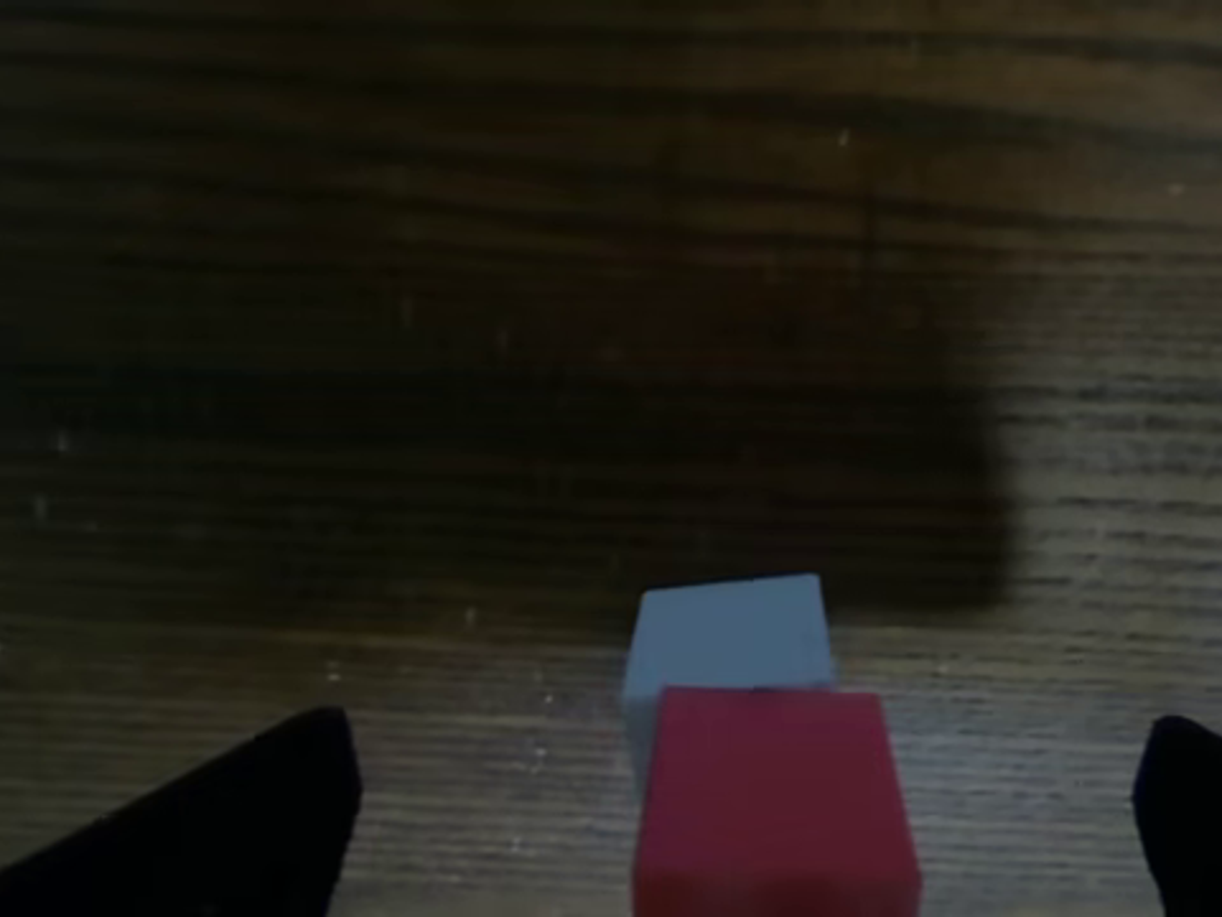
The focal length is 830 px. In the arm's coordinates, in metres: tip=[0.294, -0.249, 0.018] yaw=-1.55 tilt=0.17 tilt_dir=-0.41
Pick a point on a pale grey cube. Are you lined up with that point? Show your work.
Pale grey cube: at (729, 630)
Where the gripper would land: (736, 640)
Gap right in the picture ≈ -0.001 m
Gap up in the picture ≈ 0.009 m
Picture right, in the arm's axes = (cos(yaw), sin(yaw)) = (cos(-1.55), sin(-1.55)) = (0.021, -1.000)
Picture up, in the arm's axes = (-sin(yaw), cos(yaw)) = (1.000, 0.021)
Move = gap right × picture right + gap up × picture up = -0.001 × (0.021, -1.000) + 0.009 × (1.000, 0.021) = (0.009, 0.001) m
Target = tip + move = (0.294, -0.249) + (0.009, 0.001) = (0.303, -0.248) m
Distance to move = √(0.009² + 0.001²) = 0.009 m
Lined up (within 0.02 m)? 0.009 < 0.02, so yes
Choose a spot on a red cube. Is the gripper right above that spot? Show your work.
Red cube: at (777, 801)
Where the gripper would land: (736, 640)
Gap right in the picture ≈ 0.003 m
Gap up in the picture ≈ 0.010 m (as if seen from straight overhead; perspective puts the point's pixel below the landing spot)
Picture right, in the arm's axes = (cos(yaw), sin(yaw)) = (cos(-1.55), sin(-1.55)) = (0.021, -1.000)
Picture up, in the arm's axes = (-sin(yaw), cos(yaw)) = (1.000, 0.021)
Move = gap right × picture right + gap up × picture up = 0.003 × (0.021, -1.000) + 0.010 × (1.000, 0.021) = (0.010, -0.003) m
Target = tip + move = (0.294, -0.249) + (0.010, -0.003) = (0.304, -0.252) m
Distance to move = √(0.010² + (-0.003)²) = 0.010 m
Lined up (within 0.02 m)? 0.010 < 0.02, so yes
